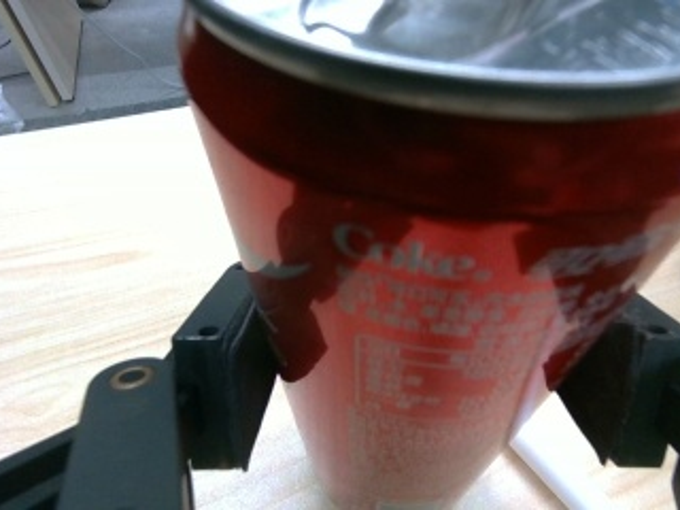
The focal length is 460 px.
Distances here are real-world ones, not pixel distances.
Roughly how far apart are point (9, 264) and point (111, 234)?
4.3 centimetres

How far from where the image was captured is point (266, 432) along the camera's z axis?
0.546 ft

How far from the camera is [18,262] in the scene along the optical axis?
8.52 inches

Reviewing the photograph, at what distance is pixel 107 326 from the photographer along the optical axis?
0.640 feet

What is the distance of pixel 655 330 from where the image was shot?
2.78 inches

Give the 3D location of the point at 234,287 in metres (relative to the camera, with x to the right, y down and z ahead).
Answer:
(-0.020, 0.006, 0.090)

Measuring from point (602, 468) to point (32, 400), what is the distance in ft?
0.677

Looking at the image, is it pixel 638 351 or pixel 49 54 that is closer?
pixel 638 351

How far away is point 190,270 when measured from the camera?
21.2cm

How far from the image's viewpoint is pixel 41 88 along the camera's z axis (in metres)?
1.363

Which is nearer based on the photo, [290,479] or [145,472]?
[145,472]

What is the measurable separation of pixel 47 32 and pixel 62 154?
1419 millimetres

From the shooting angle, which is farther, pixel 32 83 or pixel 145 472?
pixel 32 83

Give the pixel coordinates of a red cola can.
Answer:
[455,319]

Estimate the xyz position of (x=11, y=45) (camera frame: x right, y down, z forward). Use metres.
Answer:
(-1.075, -0.690, 1.594)

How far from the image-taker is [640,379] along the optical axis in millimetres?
69

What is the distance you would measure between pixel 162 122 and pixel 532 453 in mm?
259

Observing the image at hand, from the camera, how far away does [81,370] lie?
7.21 inches
